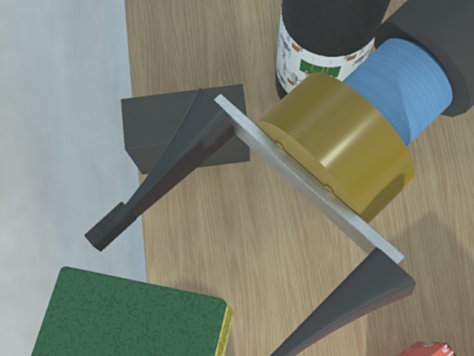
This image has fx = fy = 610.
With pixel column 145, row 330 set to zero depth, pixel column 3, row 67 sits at 0.252 m.
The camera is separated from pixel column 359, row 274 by 0.275 m.
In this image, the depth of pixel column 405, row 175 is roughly 0.293 m.
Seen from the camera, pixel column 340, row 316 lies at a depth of 0.272 m.
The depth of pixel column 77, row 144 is 0.760 m.
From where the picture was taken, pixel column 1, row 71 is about 0.529 m away.
